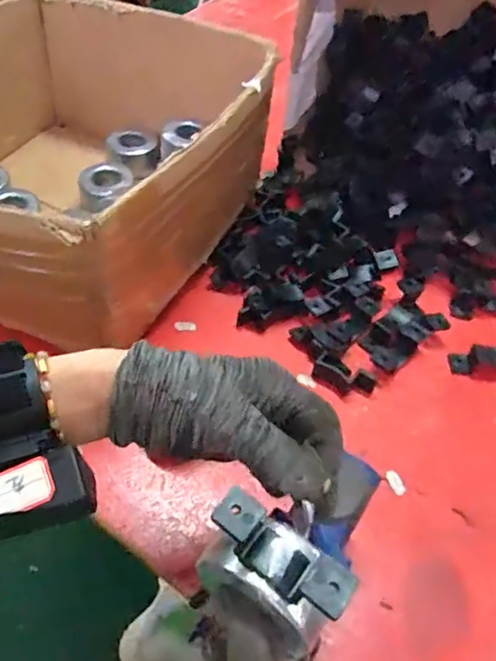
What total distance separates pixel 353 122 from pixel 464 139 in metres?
0.113

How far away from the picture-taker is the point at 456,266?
0.611 m

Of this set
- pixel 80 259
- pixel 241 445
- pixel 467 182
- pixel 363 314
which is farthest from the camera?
pixel 467 182

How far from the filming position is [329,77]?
673mm

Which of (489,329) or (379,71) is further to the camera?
(379,71)

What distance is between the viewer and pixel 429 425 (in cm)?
50.8

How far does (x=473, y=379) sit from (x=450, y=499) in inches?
4.68

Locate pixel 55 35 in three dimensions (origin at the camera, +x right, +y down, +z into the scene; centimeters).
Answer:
(-23.2, -35.3, 62.4)

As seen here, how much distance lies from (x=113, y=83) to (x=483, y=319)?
0.493m

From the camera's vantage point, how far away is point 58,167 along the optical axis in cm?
68.6

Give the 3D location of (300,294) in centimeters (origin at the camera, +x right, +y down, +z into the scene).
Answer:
(4.3, -3.7, 55.7)

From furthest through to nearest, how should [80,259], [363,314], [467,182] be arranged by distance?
[467,182] > [363,314] > [80,259]

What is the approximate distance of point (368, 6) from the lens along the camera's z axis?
63.0 cm

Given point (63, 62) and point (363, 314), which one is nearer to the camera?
point (363, 314)

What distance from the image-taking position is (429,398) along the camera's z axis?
0.524 meters

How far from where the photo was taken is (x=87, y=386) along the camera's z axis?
28.6cm

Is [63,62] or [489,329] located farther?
[63,62]

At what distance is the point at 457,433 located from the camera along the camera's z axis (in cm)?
50.7

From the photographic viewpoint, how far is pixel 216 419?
279 mm

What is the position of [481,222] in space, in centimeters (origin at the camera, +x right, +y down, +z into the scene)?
(22.8, -11.4, 62.9)

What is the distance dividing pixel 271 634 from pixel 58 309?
10.76 inches

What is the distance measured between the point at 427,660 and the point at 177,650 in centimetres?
22.3

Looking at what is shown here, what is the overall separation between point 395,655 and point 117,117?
635 mm
